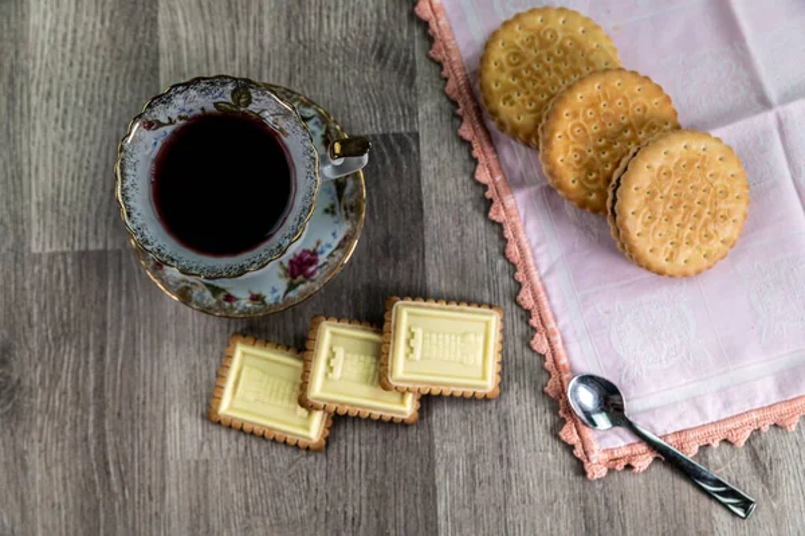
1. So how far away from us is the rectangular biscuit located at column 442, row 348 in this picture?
~51.6cm
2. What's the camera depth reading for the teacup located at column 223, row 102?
~46.3cm
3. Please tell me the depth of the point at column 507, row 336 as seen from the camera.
~53.3cm
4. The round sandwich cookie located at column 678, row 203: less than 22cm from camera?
no
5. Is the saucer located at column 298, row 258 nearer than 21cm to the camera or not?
no
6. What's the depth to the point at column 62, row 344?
~53.4cm
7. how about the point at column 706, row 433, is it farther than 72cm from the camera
no
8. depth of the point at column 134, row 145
~46.2cm
